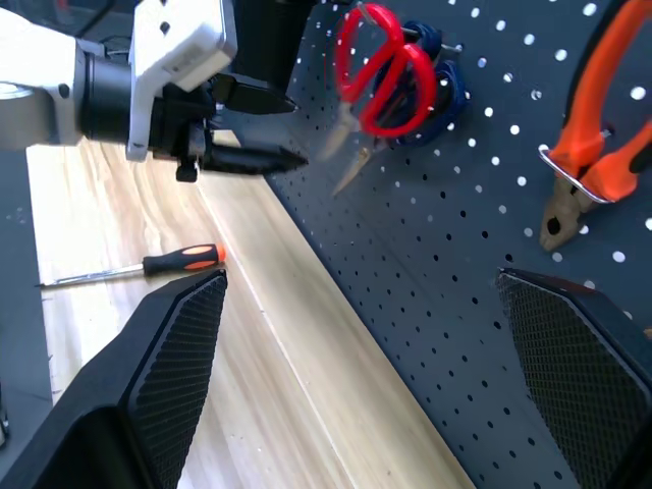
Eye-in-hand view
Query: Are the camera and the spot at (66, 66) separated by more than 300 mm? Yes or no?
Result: no
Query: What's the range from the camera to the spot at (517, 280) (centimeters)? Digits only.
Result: 9.5
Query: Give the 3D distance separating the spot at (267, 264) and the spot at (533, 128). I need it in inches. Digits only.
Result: 12.5
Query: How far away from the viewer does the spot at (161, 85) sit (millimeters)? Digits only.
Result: 207
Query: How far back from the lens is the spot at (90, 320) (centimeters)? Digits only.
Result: 36.6
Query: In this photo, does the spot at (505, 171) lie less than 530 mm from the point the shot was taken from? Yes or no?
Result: yes
